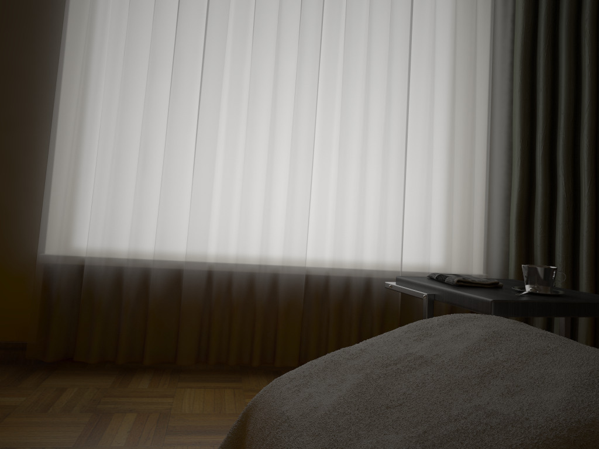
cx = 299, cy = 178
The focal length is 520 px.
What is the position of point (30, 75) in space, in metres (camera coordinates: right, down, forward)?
(-1.21, -0.46, 2.33)

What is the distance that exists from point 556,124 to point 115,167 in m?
2.03

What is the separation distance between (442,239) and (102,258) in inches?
61.4

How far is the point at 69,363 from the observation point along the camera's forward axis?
2.29 m

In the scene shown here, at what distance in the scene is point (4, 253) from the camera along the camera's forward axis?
7.40 ft

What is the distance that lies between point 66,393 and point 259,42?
1.66 m

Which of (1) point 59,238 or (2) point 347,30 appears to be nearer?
(1) point 59,238

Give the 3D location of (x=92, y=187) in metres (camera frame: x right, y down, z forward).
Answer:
(-0.92, 0.04, 2.29)

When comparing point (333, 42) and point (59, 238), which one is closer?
point (59, 238)

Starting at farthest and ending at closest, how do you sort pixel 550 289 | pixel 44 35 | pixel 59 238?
1. pixel 44 35
2. pixel 59 238
3. pixel 550 289

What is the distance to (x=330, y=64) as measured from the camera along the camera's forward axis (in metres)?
2.46

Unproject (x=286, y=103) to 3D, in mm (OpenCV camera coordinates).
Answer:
(-62, -352, 2431)

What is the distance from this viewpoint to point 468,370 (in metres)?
0.80

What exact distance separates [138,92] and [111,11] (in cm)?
39

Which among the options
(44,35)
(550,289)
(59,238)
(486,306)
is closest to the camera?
(486,306)

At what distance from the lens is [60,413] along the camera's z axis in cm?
173

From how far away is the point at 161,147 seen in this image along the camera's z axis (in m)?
2.33

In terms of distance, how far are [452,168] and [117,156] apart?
155 cm

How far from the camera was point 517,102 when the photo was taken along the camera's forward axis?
2.49 meters

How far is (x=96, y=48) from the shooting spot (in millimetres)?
2300

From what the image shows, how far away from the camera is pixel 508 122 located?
2.59m

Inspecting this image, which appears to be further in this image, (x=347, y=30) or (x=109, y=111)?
(x=347, y=30)

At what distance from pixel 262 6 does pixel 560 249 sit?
1.75 metres
